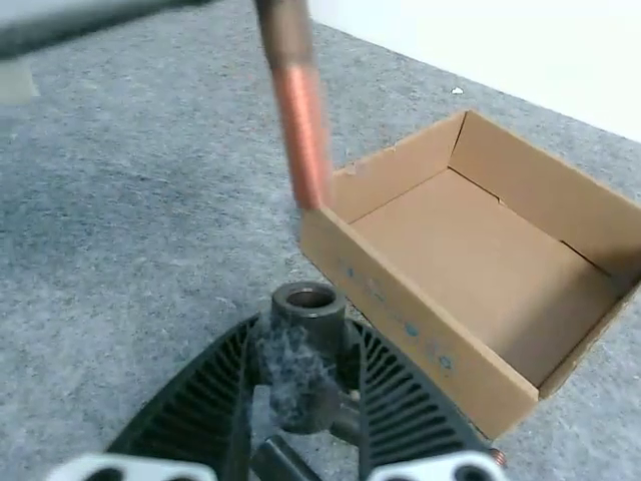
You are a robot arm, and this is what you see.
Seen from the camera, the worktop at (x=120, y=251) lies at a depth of 27.8 centimetres.
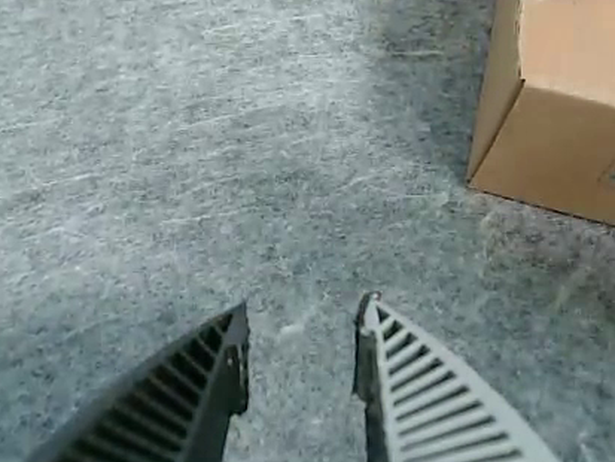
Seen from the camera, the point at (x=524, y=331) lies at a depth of 19.2 centimetres.
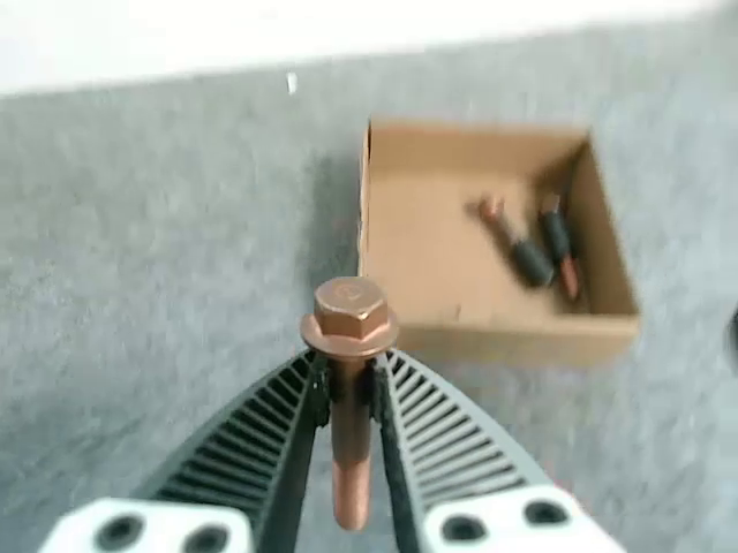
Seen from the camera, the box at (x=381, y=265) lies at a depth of 35.4 centimetres.
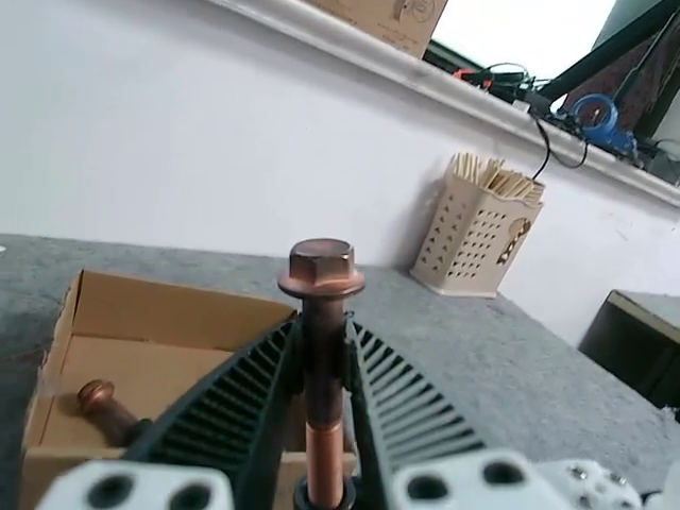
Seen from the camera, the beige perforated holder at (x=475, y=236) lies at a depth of 63.5 centimetres.
